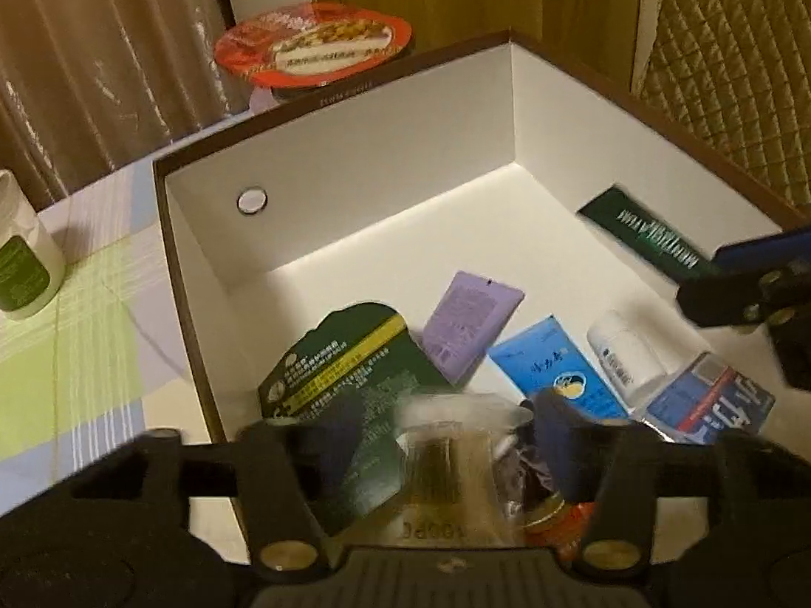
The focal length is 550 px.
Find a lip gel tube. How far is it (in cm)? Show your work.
Position in the image: (476, 307)
Opposite edges: (438, 306), (492, 341)
Apparent size = sqrt((492 - 438)**2 + (341 - 306)**2) = 64 px
Actual size ~ 3.8 cm
Distance from the camera = focal length * actual size / apparent size = 550 * 3.8 / 64 = 32.7 cm
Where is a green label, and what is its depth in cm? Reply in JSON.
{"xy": [17, 277], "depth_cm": 34.0}
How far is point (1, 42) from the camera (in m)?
0.905
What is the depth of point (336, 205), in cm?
36.3
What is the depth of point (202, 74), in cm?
125.3
